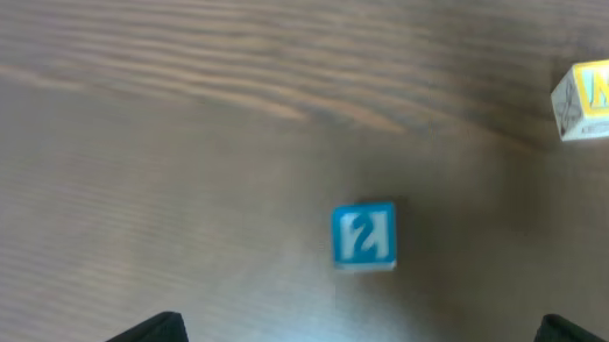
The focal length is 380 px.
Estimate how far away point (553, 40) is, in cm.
22.7
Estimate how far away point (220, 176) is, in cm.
23.1
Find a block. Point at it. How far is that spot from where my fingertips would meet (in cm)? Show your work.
Where the fingertips would meet: pixel (353, 334), depth: about 9.5 cm
Block: pixel (599, 99), depth: about 18.5 cm
Ahead = object depth - fingertip depth = 18.5 - 9.5 = 9.0 cm
Right of the fingertips: about 12.0 cm
Down from the fingertips: about -8.4 cm
Straight-line distance = sqrt(ahead^2 + right^2 + down^2) = sqrt(9.0^2 + 12.0^2 + (-8.4)^2) = 17.2 cm
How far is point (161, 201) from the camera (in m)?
0.231
